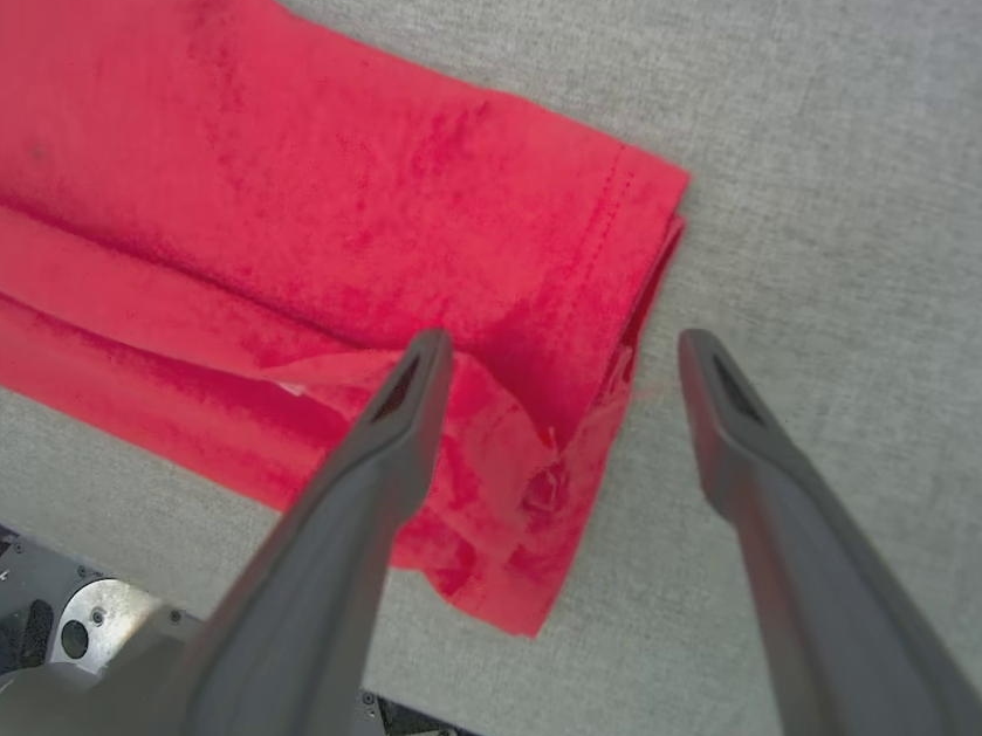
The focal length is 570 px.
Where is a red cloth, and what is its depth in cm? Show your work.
Pixel: (279, 169)
Endpoints: (106, 431), (286, 10)
Size in pixels = √((286 - 106)² + (431 - 10)²) = 458 px
True size ≈ 12.5 cm
Distance = focal length · true size / size in pixels = 570 · 12.5 / 458 = 15.6 cm
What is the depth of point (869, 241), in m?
0.14
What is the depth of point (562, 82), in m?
0.14
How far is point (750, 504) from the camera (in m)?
0.08
